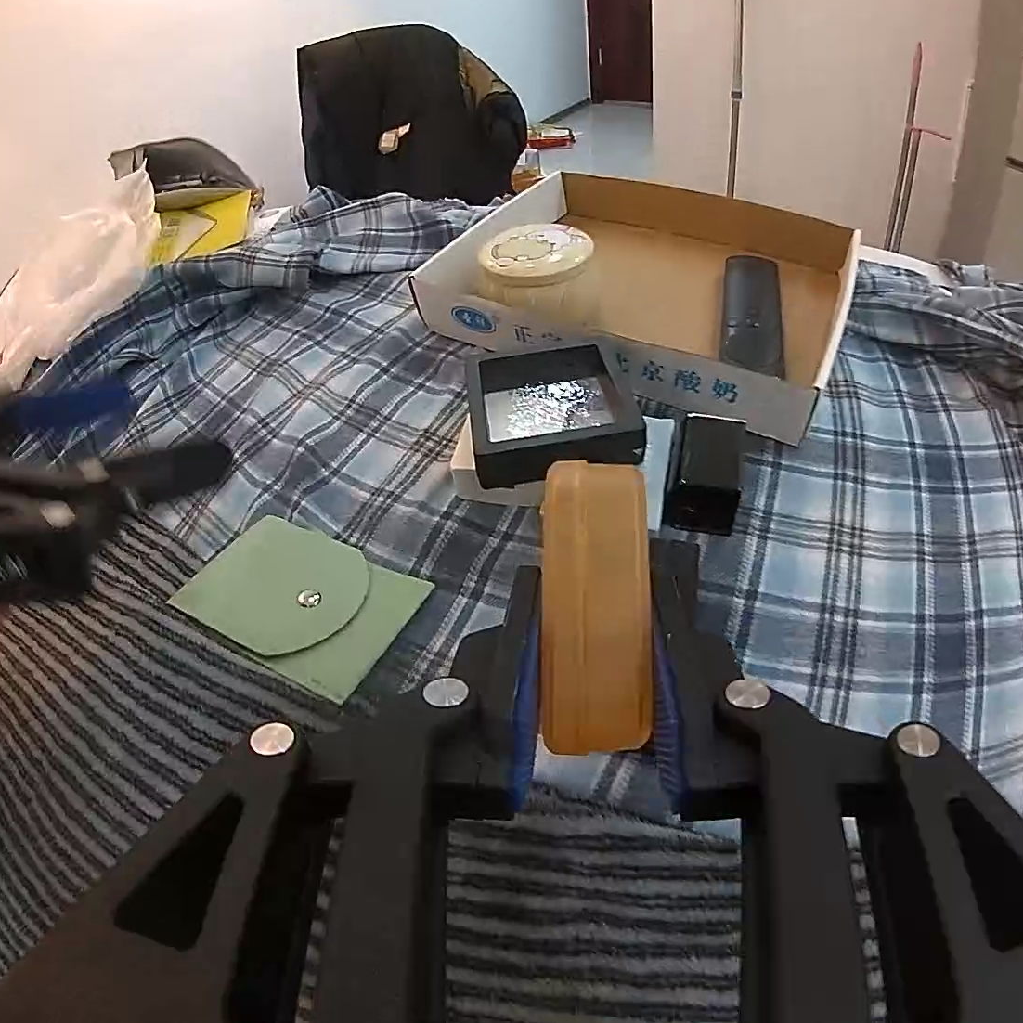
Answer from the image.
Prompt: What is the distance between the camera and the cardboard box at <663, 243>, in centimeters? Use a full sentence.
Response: The distance between the lens and the cardboard box at <663, 243> is 40.9 centimeters.

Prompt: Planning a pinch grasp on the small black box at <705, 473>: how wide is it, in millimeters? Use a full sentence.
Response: To fit around the small black box at <705, 473>, the fingers should spread 29 millimeters.

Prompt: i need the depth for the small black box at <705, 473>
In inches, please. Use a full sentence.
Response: In camera coordinates, the small black box at <705, 473> has a depth of 8.7 inches.

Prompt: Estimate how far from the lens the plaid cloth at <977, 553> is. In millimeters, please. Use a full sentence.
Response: From the viewpoint of this photo, the plaid cloth at <977, 553> is 214 millimeters away.

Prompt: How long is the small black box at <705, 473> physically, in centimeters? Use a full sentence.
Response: Physically, the small black box at <705, 473> is about 4.9 centimeters in length.

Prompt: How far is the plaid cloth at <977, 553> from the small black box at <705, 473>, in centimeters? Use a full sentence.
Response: The actual distance between the plaid cloth at <977, 553> and the small black box at <705, 473> is close to 13.9 centimeters.

